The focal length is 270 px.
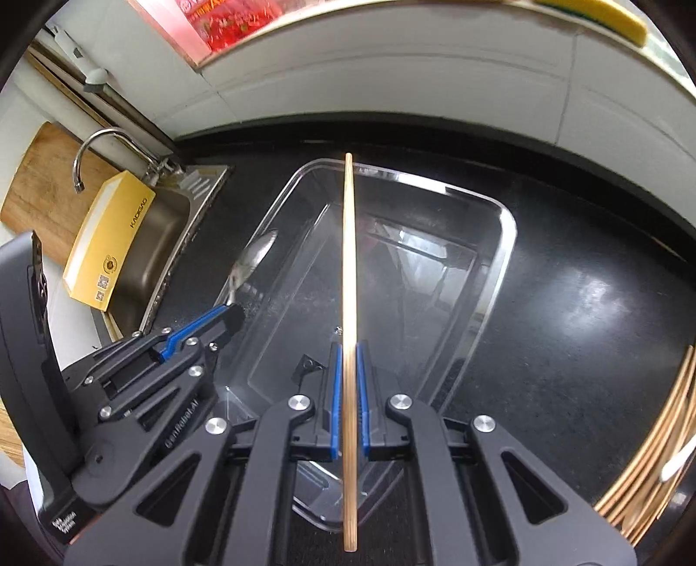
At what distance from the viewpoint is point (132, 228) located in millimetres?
448

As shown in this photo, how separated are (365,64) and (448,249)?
197mm

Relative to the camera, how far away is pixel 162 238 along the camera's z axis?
0.401 metres

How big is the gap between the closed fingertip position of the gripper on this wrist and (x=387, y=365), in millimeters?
84

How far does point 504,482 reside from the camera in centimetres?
4.0

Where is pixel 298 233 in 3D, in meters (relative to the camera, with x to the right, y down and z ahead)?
(-0.052, -0.054, 0.265)

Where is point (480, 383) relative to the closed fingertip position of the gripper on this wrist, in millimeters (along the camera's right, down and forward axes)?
(98, 37, 47)

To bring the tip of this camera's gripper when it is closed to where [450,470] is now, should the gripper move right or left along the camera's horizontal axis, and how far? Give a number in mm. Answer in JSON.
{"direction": "right", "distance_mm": 22}

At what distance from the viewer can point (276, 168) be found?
33.7 cm

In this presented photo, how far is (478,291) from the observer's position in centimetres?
17.4

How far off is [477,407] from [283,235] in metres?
0.230

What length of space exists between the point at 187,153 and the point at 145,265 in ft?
0.972

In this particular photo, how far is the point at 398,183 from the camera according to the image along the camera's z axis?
20.8cm

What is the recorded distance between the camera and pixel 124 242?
43.7cm

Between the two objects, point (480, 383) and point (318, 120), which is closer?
point (480, 383)

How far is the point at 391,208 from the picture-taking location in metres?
0.236

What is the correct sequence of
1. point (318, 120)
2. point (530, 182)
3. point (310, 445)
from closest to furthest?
point (310, 445) → point (530, 182) → point (318, 120)

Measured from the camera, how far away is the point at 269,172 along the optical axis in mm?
340

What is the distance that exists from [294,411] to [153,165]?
2.049 feet

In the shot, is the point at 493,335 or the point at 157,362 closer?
the point at 157,362

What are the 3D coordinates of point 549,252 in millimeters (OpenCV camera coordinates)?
(175, -30, 184)

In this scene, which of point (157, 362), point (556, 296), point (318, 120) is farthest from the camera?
point (318, 120)

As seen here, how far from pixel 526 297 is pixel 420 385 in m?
0.111

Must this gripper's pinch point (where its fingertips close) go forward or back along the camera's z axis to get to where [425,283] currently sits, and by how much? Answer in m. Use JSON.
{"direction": "forward", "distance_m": 0.085}

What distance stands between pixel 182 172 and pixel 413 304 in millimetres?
510

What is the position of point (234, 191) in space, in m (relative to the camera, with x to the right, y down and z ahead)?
(-0.171, -0.142, 0.355)
